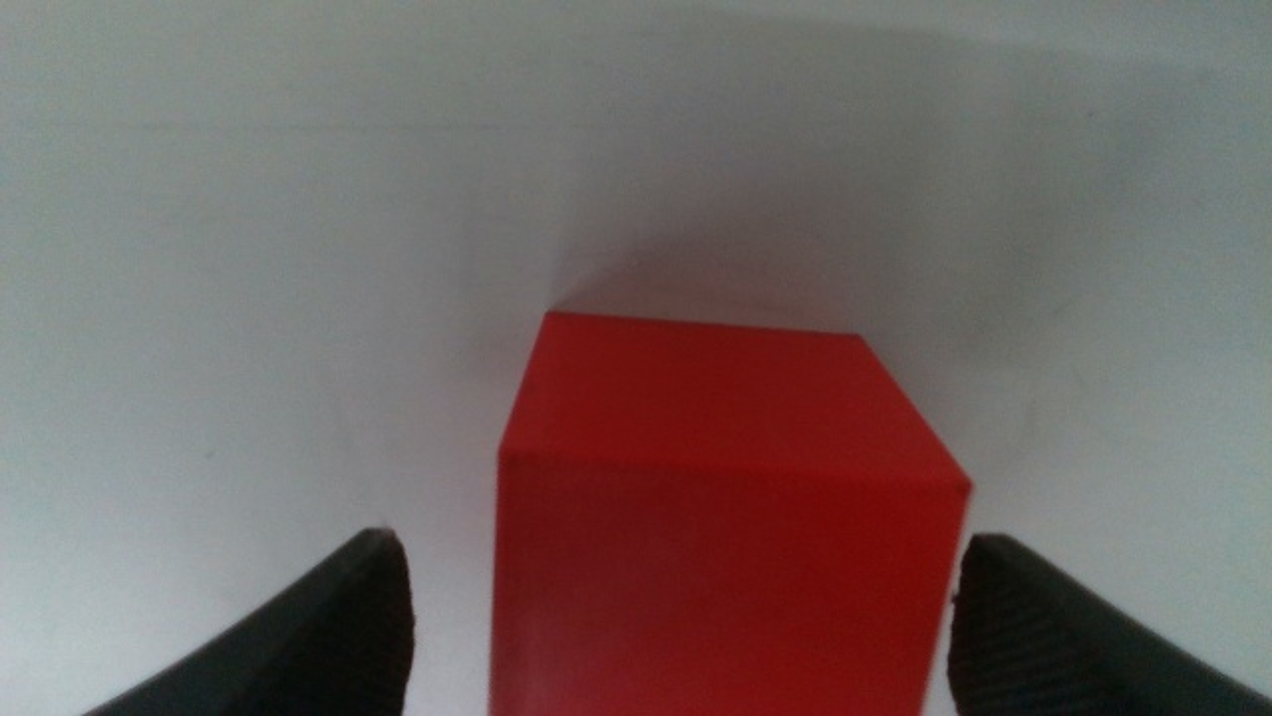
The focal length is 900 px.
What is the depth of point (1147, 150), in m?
0.135
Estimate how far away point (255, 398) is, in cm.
14.5
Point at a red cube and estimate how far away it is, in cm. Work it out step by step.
Position in the image: (736, 488)
Endpoints: (497, 512), (958, 531)
Span in the image = √((958 − 497)² + (531 − 512)²) = 461 px
Actual span ≈ 5.0 cm
Distance from the camera = focal length × actual span / span in the image = 900 × 5.0 / 461 = 9.8 cm
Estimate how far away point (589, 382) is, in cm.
11.3
